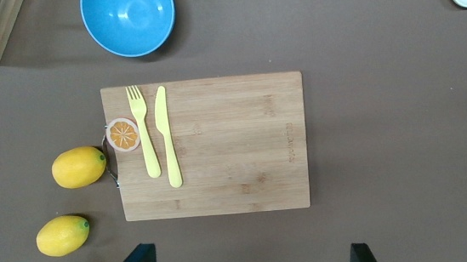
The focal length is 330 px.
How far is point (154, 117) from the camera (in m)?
0.545
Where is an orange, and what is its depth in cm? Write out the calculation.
Pixel: (122, 130)
Edges: (119, 117), (125, 151)
Apparent size = √((125 − 119)² + (151 − 117)²) = 35 px
Physical size ≈ 5.8 cm
Distance from the camera = focal length × physical size ÷ apparent size = 330 × 5.8 ÷ 35 = 54.7 cm
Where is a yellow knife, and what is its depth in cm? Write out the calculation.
Pixel: (162, 114)
Edges: (157, 90), (175, 187)
Apparent size = √((175 − 157)² + (187 − 90)²) = 99 px
Physical size ≈ 16.9 cm
Distance from the camera = focal length × physical size ÷ apparent size = 330 × 16.9 ÷ 99 = 56.3 cm
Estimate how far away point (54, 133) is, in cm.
56.6
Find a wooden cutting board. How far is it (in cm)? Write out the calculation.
Pixel: (239, 130)
Edges: (115, 154), (306, 139)
Apparent size = √((306 − 115)² + (154 − 139)²) = 192 px
Physical size ≈ 32.6 cm
Distance from the camera = focal length × physical size ÷ apparent size = 330 × 32.6 ÷ 192 = 56.0 cm
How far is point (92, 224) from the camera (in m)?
0.602
